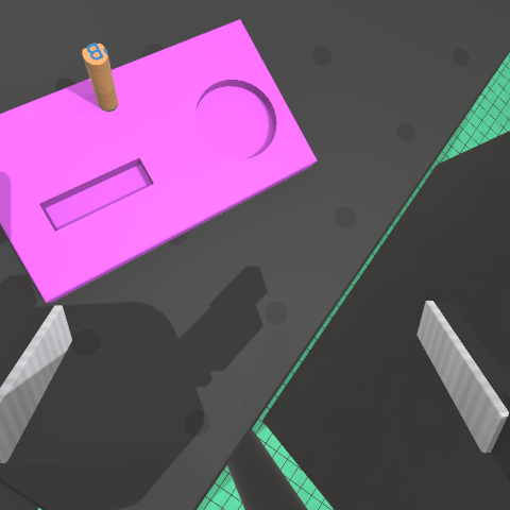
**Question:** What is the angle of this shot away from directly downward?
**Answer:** 14 deg

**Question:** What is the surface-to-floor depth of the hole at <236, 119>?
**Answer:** 0.5 cm

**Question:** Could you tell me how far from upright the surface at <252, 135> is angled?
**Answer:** 90 deg

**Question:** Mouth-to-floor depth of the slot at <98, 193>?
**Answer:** 0.8 cm

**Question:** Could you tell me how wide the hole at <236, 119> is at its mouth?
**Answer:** 3.2 cm

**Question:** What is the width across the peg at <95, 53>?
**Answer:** 0.7 cm

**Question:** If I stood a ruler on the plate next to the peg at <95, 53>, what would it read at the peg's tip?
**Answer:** 3.1 cm

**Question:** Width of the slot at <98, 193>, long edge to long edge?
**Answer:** 1.1 cm

